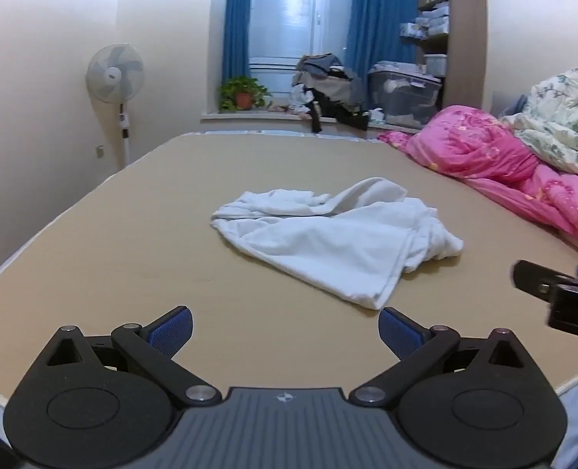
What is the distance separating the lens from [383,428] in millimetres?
49

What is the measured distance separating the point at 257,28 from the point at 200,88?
1091 mm

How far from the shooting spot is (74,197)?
5.345 feet

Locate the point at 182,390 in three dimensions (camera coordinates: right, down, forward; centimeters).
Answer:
(-2.6, 3.8, 6.1)

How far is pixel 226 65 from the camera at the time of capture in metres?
2.396

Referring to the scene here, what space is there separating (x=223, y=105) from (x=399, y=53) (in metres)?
1.843

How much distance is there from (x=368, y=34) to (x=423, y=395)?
318.7cm

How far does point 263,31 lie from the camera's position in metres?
2.373

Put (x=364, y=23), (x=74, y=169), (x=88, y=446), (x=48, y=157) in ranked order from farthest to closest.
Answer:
(x=364, y=23) → (x=74, y=169) → (x=48, y=157) → (x=88, y=446)

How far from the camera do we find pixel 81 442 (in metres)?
0.035

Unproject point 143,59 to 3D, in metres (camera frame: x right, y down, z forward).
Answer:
(-1.107, -1.336, 1.717)

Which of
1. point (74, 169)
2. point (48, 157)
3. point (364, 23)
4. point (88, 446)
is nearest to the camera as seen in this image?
point (88, 446)

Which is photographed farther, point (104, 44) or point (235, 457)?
point (104, 44)

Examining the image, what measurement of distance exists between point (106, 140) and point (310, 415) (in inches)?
93.37

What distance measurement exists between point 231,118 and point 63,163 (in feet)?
4.227

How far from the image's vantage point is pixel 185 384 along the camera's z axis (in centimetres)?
6.4

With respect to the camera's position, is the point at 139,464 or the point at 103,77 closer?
the point at 139,464

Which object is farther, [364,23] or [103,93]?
[364,23]

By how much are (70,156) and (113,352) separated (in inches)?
83.65

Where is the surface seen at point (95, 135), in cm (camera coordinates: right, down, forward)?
(-146.2, -75.4, 175.6)

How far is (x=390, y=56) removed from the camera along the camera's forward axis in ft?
8.004

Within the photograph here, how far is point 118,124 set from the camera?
1.818m

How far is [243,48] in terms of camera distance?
7.799 ft
